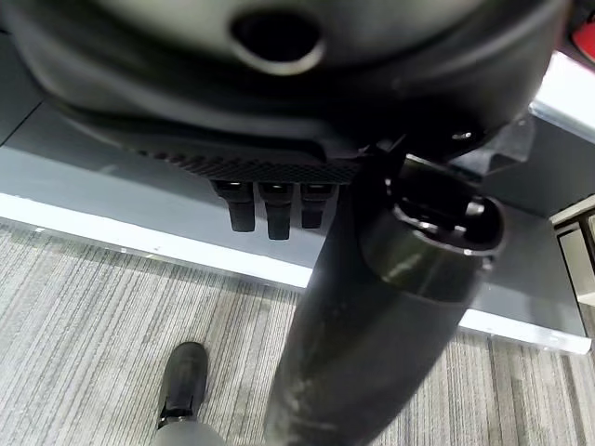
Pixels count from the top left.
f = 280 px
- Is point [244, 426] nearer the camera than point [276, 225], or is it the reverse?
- Point [276, 225].
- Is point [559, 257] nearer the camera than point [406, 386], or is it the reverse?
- Point [406, 386].
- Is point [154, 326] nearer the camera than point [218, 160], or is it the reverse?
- Point [218, 160].
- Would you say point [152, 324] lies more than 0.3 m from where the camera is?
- Yes.
